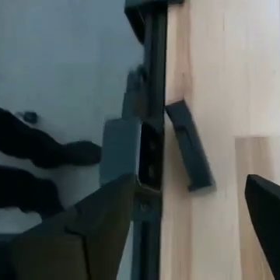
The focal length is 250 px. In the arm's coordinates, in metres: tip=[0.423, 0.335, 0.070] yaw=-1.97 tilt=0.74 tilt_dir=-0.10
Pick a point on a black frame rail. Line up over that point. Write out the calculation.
Black frame rail: at (153, 93)
Where the gripper would land: (209, 201)
Gap right in the image ≈ -0.042 m
Gap up in the image ≈ 0.091 m
Image right, in the arm's axes = (cos(yaw), sin(yaw)) = (cos(-1.97), sin(-1.97)) = (-0.389, -0.921)
Image up, in the arm's axes = (-sin(yaw), cos(yaw)) = (0.921, -0.389)
Move = gap right × image right + gap up × image up = -0.042 × (-0.389, -0.921) + 0.091 × (0.921, -0.389) = (0.100, 0.003) m
Goal = tip + move = (0.423, 0.335) + (0.100, 0.003) = (0.523, 0.338) m
Length of the move = √(0.100² + 0.003²) = 0.100 m
Lined up before moving (within 0.02 m)? 0.100 ≥ 0.02, so no
